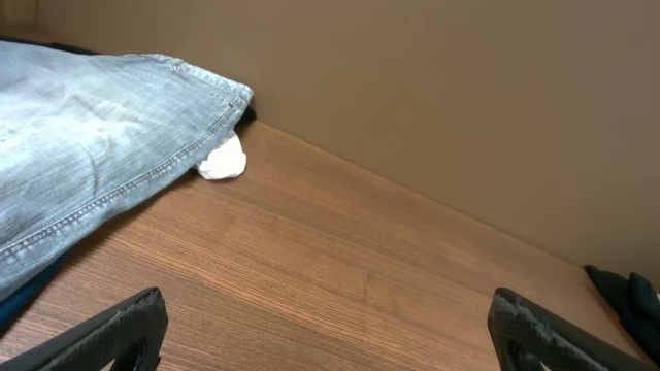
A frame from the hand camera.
does the gripper need to shift left to line up with the denim seen at x=113, y=120
Yes.
would 13 centimetres of forward travel leave the gripper short of the denim seen at x=113, y=120
Yes.
